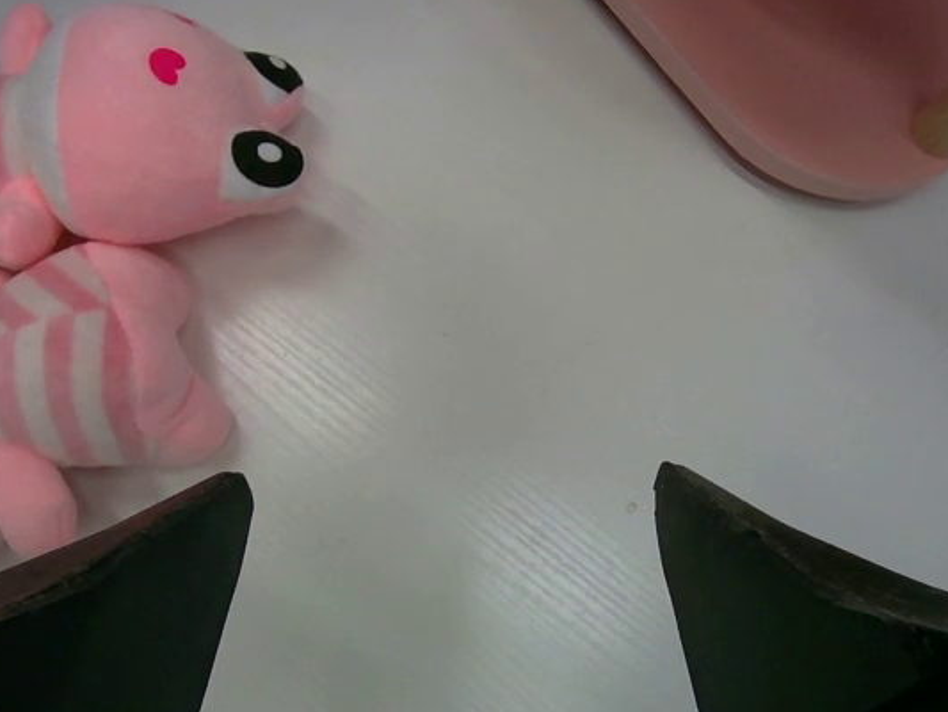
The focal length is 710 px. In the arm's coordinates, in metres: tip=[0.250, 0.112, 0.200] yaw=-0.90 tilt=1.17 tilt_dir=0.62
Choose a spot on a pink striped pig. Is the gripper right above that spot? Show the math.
Pink striped pig: pixel (125, 129)
Where the gripper would land: (426, 550)
Error right in the picture ≈ -0.117 m
Error up in the picture ≈ 0.147 m
Picture right, in the arm's axes = (cos(yaw), sin(yaw)) = (cos(-0.90), sin(-0.90)) = (0.622, -0.783)
Picture up, in the arm's axes = (-sin(yaw), cos(yaw)) = (0.783, 0.622)
Move = error right · picture right + error up · picture up = -0.117 · (0.622, -0.783) + 0.147 · (0.783, 0.622) = (0.042, 0.183) m
New position = tip + move = (0.250, 0.112) + (0.042, 0.183) = (0.292, 0.295) m
Distance to move = √(0.042² + 0.183²) = 0.188 m
Lined up (within 0.02 m)? 0.188 ≥ 0.02, so no
